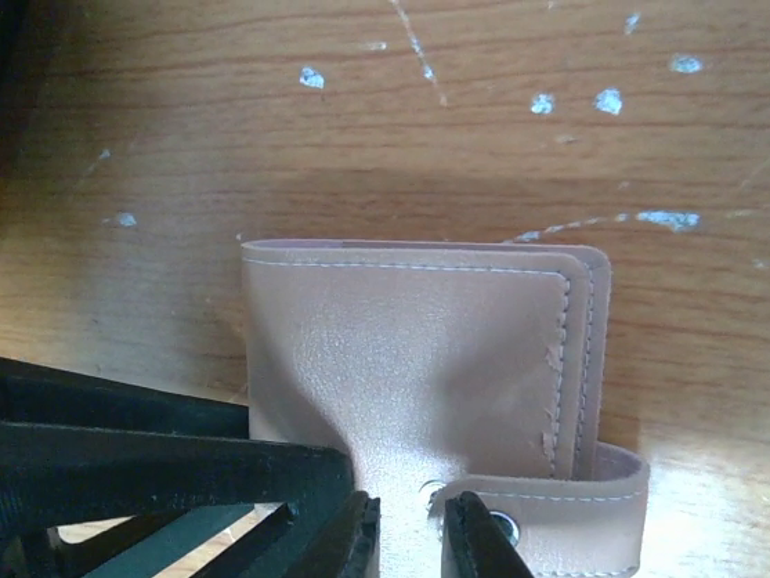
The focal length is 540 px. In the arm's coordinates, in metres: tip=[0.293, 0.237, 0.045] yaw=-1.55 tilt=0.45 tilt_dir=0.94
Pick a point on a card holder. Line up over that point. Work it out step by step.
Card holder: pixel (444, 362)
Spot straight below the gripper: (446, 472)
Error right in the image ≈ -0.001 m
Error up in the image ≈ 0.024 m
Image right, in the arm's axes = (cos(yaw), sin(yaw)) = (cos(-1.55), sin(-1.55)) = (0.021, -1.000)
Image up, in the arm's axes = (-sin(yaw), cos(yaw)) = (1.000, 0.021)
Move = error right × image right + error up × image up = -0.001 × (0.021, -1.000) + 0.024 × (1.000, 0.021) = (0.024, 0.002) m
New position = tip + move = (0.293, 0.237) + (0.024, 0.002) = (0.317, 0.239) m
Distance to move = √(0.024² + 0.002²) = 0.024 m
Already lined up (within 0.02 m)? 0.024 ≥ 0.02, so no
